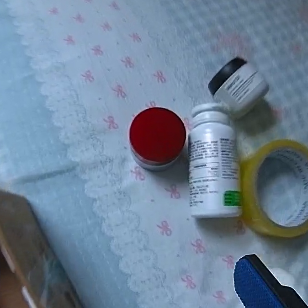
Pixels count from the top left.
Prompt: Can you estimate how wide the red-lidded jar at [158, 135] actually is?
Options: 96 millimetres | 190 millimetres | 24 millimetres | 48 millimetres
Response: 48 millimetres

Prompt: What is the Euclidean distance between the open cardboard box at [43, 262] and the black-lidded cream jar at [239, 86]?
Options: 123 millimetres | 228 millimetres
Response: 228 millimetres

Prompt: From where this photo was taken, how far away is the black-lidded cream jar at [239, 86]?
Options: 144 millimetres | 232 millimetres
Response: 232 millimetres

